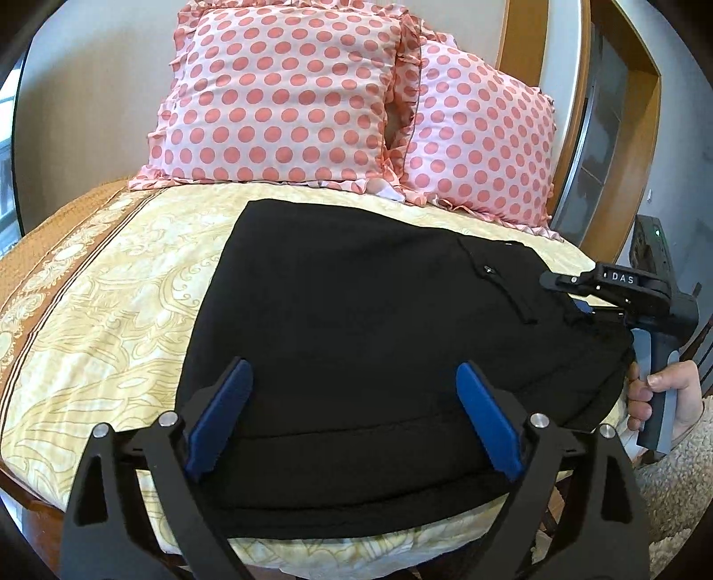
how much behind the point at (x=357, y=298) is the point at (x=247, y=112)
Around 18.3 cm
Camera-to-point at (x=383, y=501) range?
Around 8.5 cm
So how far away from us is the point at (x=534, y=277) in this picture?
Around 24.1 cm
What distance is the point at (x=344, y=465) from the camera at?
Around 9.4 cm
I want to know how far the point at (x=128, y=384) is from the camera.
Around 10.3 cm
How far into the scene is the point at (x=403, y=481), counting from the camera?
Around 9.1 cm
